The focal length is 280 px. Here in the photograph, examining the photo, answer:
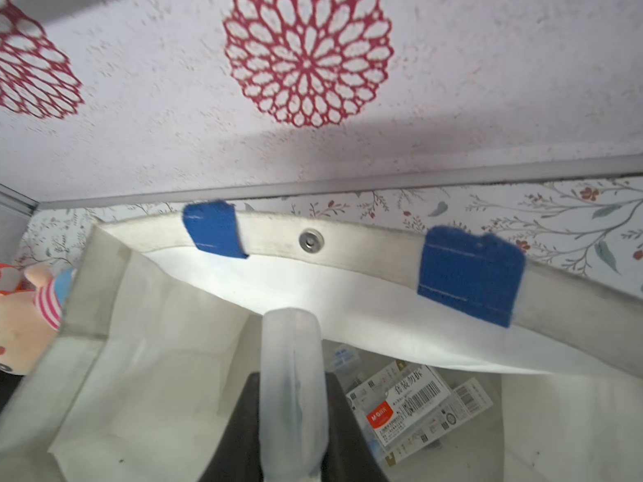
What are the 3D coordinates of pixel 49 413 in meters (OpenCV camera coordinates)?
(-0.157, 0.093, 0.145)

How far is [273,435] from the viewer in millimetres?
71

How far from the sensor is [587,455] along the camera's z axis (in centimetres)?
14.8

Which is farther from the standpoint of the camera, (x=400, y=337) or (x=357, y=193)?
(x=357, y=193)

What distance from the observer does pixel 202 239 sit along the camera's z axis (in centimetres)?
17.5

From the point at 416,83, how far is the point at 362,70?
0.06 meters

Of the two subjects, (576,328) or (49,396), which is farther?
(49,396)

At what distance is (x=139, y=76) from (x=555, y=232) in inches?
19.83

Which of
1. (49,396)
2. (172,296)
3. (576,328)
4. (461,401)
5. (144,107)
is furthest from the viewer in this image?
(144,107)

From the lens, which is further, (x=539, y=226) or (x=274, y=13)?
(x=539, y=226)

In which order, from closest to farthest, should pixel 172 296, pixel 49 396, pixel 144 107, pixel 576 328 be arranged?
pixel 576 328
pixel 49 396
pixel 172 296
pixel 144 107

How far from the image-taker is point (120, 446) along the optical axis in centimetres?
17.1

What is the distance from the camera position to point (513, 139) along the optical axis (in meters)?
0.36

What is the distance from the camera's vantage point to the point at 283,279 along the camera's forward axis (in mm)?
183

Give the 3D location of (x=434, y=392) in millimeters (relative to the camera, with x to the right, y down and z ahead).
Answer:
(102, 130, 270)

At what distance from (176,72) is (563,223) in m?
0.46

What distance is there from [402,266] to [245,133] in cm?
31.4

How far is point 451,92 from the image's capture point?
310mm

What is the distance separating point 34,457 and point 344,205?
1.209 feet

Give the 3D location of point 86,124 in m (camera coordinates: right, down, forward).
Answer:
(-0.349, -0.161, 0.368)

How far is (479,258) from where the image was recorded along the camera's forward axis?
126 millimetres

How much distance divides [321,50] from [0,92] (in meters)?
0.43

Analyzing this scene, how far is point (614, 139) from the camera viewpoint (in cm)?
35.5
